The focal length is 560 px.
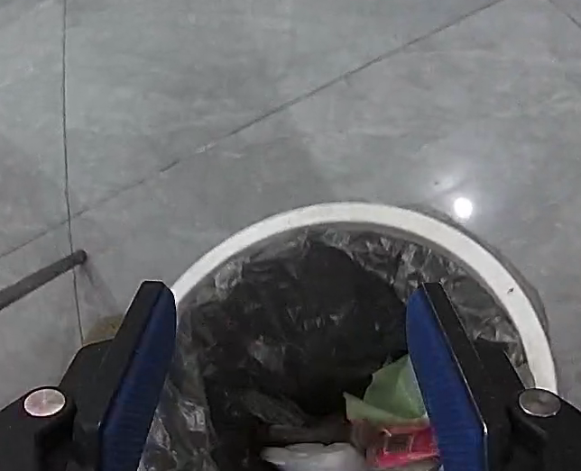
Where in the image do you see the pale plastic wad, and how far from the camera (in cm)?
(315, 464), 36.9 cm

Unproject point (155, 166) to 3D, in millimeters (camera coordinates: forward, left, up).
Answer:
(807, 201, 100)

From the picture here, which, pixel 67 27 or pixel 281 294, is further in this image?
pixel 67 27

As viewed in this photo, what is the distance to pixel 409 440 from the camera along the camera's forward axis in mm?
372

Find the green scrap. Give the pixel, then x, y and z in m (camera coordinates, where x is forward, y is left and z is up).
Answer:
[391,387], at (0.415, -0.077, -0.119)

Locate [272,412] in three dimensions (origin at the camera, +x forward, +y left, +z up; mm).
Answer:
(393, 13, -130)

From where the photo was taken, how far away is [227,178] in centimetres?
74.6

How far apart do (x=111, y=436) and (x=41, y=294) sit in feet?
2.493

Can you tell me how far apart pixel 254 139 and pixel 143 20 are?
1.532 ft

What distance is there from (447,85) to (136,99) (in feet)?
1.698

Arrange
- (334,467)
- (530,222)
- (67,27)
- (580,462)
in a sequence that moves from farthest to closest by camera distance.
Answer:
(67,27), (530,222), (334,467), (580,462)

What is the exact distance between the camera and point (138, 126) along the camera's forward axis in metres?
0.867

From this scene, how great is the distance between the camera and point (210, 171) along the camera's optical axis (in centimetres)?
76.3

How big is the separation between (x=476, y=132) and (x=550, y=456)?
0.629 m

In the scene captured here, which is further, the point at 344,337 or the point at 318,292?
the point at 344,337

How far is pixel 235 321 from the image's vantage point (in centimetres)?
35.1

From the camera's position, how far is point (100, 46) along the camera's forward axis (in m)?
1.040

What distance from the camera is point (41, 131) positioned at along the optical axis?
960 millimetres

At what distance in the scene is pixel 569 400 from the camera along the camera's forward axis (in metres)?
0.472

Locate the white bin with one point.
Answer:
(513, 288)
